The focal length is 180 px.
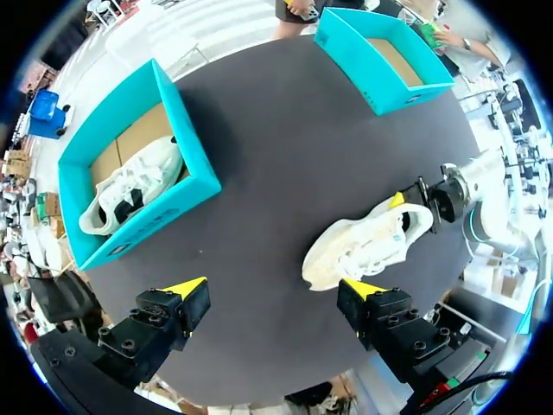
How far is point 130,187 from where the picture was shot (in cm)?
25.6

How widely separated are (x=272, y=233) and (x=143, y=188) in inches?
10.54

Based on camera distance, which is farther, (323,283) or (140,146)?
(140,146)

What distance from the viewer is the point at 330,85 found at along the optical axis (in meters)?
0.36

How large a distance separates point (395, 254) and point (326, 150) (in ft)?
0.81

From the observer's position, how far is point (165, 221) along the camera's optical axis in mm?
318

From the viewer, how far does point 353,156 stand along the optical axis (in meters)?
0.36

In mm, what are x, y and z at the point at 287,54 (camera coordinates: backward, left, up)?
(-348, -32, 411)

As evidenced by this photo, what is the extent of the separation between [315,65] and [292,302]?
57.9 cm

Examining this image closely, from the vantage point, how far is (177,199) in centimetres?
24.0

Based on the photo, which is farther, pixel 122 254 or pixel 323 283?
pixel 122 254

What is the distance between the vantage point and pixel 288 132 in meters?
0.35

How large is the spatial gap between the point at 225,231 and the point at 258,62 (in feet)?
1.37

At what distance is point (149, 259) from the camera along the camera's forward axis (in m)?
0.34

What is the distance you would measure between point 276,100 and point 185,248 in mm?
377

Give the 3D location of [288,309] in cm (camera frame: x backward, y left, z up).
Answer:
(-36.3, -2.9, -21.7)

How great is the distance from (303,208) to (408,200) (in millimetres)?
230

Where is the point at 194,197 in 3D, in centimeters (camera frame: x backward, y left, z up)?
(-28.9, 13.6, 2.4)

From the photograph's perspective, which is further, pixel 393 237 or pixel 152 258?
pixel 152 258

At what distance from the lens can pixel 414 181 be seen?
1.222ft

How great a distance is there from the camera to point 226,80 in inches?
13.52
